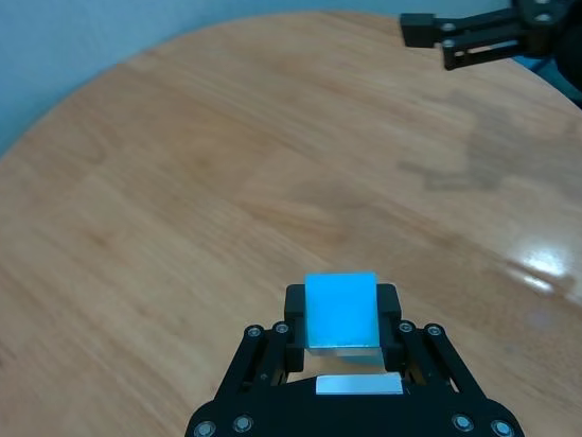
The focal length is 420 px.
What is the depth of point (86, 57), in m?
0.46
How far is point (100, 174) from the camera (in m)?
0.39
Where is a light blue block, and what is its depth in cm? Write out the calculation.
Position in the image: (342, 319)
Edges: (340, 274), (343, 355)
Apparent span = √((343 − 340)² + (355 − 274)²) = 81 px
Physical span ≈ 3.1 cm
Depth = focal length × physical span / apparent span = 420 × 3.1 / 81 = 16.1 cm
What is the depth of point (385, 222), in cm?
33.7
